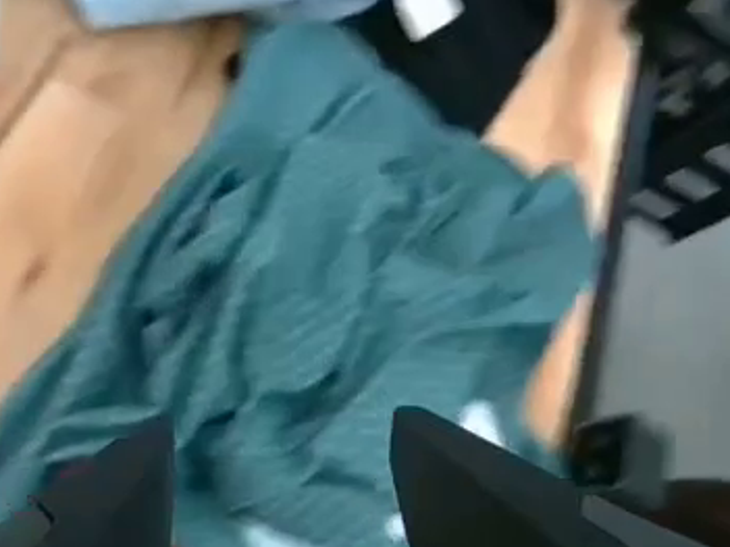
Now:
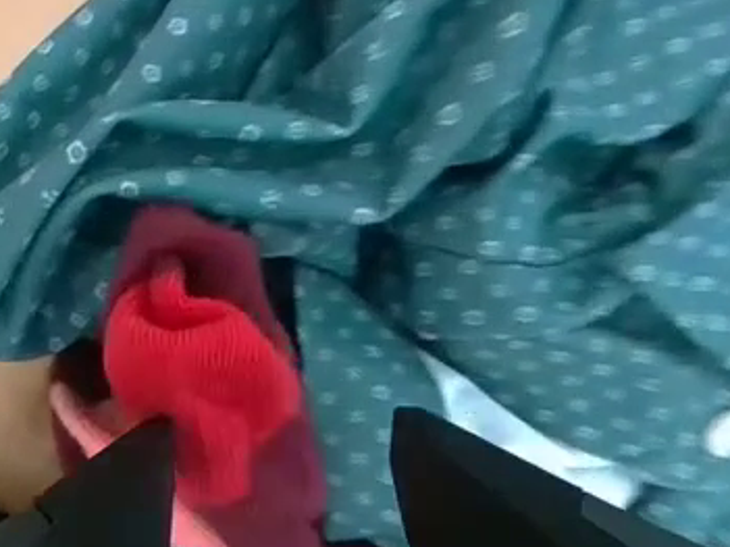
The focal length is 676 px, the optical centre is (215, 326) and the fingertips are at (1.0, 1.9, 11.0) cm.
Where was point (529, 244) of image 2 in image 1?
[266, 446]
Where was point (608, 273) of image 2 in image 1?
[311, 453]
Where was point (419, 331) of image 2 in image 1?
[229, 506]
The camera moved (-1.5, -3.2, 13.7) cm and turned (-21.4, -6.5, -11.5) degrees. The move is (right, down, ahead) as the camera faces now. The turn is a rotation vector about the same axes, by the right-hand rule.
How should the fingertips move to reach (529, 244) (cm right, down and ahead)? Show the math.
Same point in image 1: (266, 446)
Lens distortion: small
Without the rotation = (266, 446) rotated by (21.4, 6.5, 11.5) degrees = (345, 208)
Parallax in x = 345 - 529 = -184 px
Pixels from centre = 345 - 215 = 130 px
Depth = (focal length * move right - pixels from centre * move ahead) / parallax = (676 * (-1.5) - 130 * 13.7) / (-184) = (-1014 - 1781) / (-184) = -2795 / (-184) = 15.2 cm
Right of the camera = (x - centre x) * depth / focal length = (529 - 215) * 15.2 / 676 = 7.1 cm
Down from the camera = (y - centre y) * depth / focal length = (244 - 326) * 15.2 / 676 = -1.8 cm
Offset = (right, down, depth) - fingertips = (7.1, -1.8, 15.2) - (1.0, 1.9, 11.0) = (6.1, -3.7, 4.2) cm
Between the fingers? no
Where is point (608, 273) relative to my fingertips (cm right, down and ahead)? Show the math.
Same point in image 1: (311, 453)
Lens distortion: small
Without the rotation = (311, 453) rotated by (21.4, 6.5, 11.5) degrees = (388, 224)
Parallax in x = 388 - 608 = -220 px
Pixels from centre = 388 - 215 = 173 px
Depth = (focal length * move right - pixels from centre * move ahead) / parallax = (676 * (-1.5) - 173 * 13.7) / (-220) = (-1014 - 2370.1) / (-220) = -3384.1 / (-220) = 15.4 cm
Right of the camera = (x - centre x) * depth / focal length = (608 - 215) * 15.4 / 676 = 9.0 cm
Down from the camera = (y - centre y) * depth / focal length = (273 - 326) * 15.4 / 676 = -1.2 cm
Offset = (right, down, depth) - fingertips = (9.0, -1.2, 15.4) - (1.0, 1.9, 11.0) = (8.0, -3.1, 4.4) cm
Between the fingers? no
